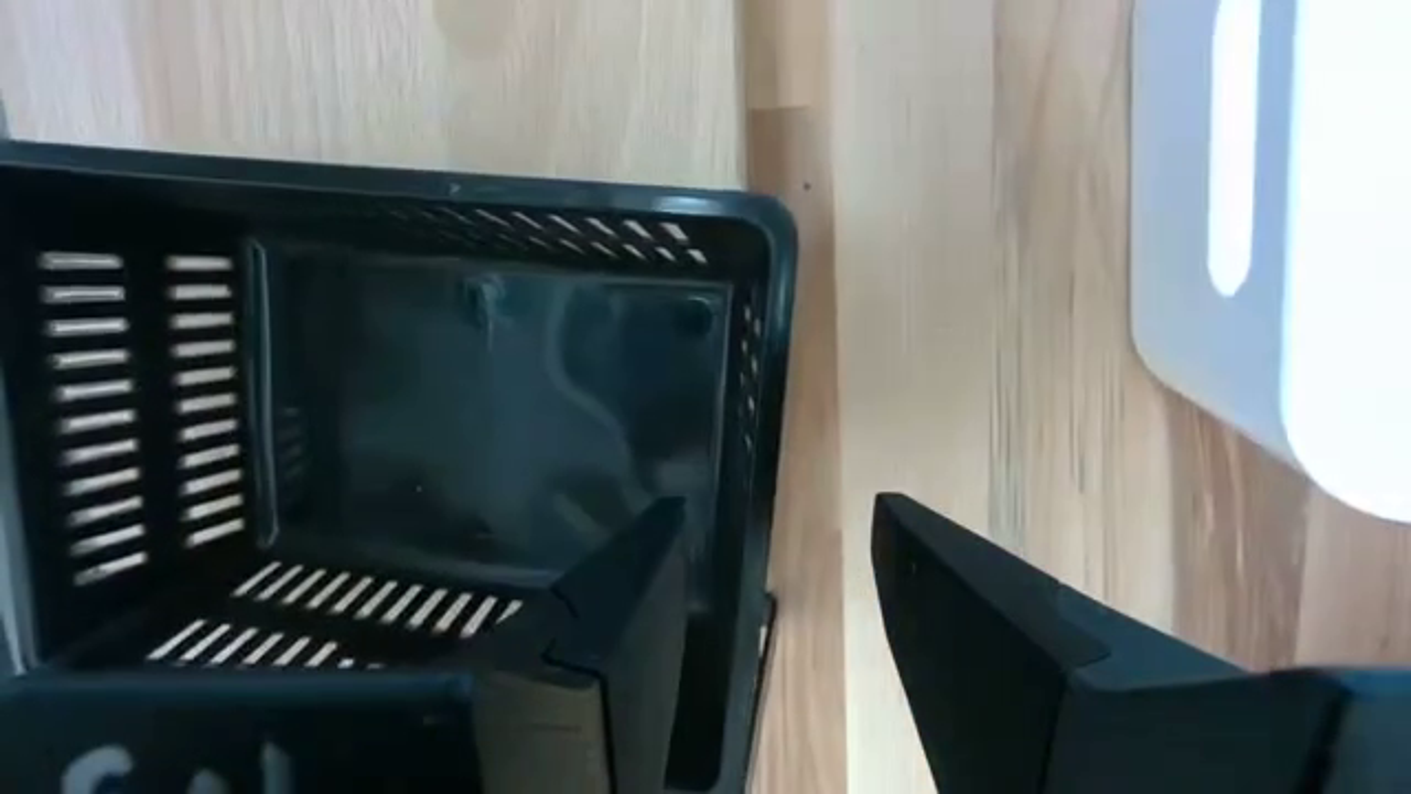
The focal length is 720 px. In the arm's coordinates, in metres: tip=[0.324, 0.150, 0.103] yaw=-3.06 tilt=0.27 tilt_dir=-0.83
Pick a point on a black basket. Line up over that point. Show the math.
Black basket: pixel (378, 420)
Spot straight below the gripper: (808, 417)
Offset right in the image ≈ -0.124 m
Offset up in the image ≈ 0.002 m
Image right, in the arm's axes = (cos(yaw), sin(yaw)) = (cos(-3.06), sin(-3.06)) = (-0.997, -0.082)
Image up, in the arm's axes = (-sin(yaw), cos(yaw)) = (0.082, -0.997)
Move = offset right × image right + offset up × image up = -0.124 × (-0.997, -0.082) + 0.002 × (0.082, -0.997) = (0.124, 0.008) m
Target = tip + move = (0.324, 0.150) + (0.124, 0.008) = (0.448, 0.158) m
Length of the move = √(0.124² + 0.008²) = 0.124 m
Lined up before the move (within 0.02 m)? 0.124 ≥ 0.02, so no
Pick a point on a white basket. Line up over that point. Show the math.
White basket: pixel (1301, 245)
Spot straight below the gripper: (808, 417)
Offset right in the image ≈ 0.086 m
Offset up in the image ≈ 0.043 m
Image right, in the arm's axes = (cos(yaw), sin(yaw)) = (cos(-3.06), sin(-3.06)) = (-0.997, -0.082)
Image up, in the arm's axes = (-sin(yaw), cos(yaw)) = (0.082, -0.997)
Move = offset right × image right + offset up × image up = 0.086 × (-0.997, -0.082) + 0.043 × (0.082, -0.997) = (-0.082, -0.050) m
Target = tip + move = (0.324, 0.150) + (-0.082, -0.050) = (0.242, 0.100) m
Length of the move = √((-0.082)² + (-0.050)²) = 0.096 m
Lined up before the move (within 0.02 m)? 0.096 ≥ 0.02, so no
